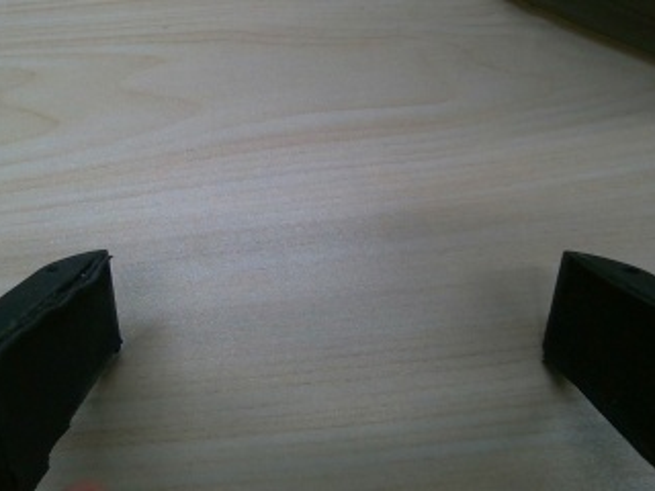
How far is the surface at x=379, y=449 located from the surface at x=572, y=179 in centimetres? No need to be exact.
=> 9 centimeters.
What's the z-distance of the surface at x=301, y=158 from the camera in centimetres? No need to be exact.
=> 12 centimeters.
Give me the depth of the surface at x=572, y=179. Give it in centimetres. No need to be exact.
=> 12 centimeters.
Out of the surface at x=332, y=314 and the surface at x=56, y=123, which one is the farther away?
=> The surface at x=56, y=123.
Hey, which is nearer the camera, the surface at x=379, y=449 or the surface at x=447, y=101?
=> The surface at x=379, y=449.
